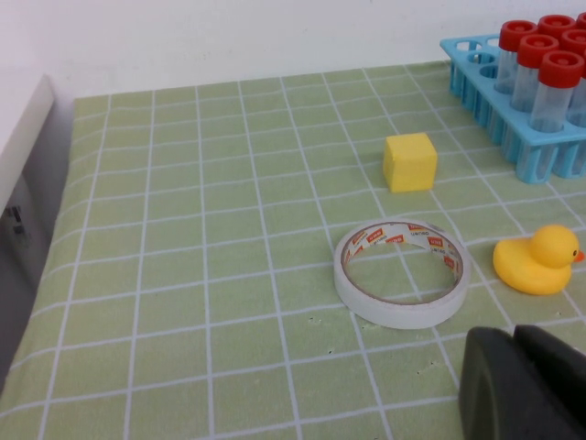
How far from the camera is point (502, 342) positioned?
0.103 m

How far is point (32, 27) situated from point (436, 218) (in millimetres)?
489

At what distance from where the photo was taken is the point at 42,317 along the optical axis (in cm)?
40.7

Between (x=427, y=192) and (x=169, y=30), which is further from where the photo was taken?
(x=169, y=30)

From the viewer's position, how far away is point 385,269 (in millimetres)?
427

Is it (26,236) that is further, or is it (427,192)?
(26,236)

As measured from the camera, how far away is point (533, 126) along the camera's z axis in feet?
1.561

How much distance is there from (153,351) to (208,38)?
1.346ft

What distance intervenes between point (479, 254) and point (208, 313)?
0.213 metres

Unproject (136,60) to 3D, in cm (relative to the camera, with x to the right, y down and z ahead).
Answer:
(-18.7, -19.3, 66.3)

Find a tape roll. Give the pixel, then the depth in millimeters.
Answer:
(401, 313), 373 millimeters

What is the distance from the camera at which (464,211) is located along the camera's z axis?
479mm

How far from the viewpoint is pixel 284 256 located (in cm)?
44.5

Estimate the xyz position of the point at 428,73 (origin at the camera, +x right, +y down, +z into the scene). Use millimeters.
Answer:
(162, -184, 683)

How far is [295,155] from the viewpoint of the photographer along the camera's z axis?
22.08 inches

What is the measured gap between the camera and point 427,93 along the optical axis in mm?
647

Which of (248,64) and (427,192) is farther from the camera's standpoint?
(248,64)

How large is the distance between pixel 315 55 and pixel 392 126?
0.506 feet
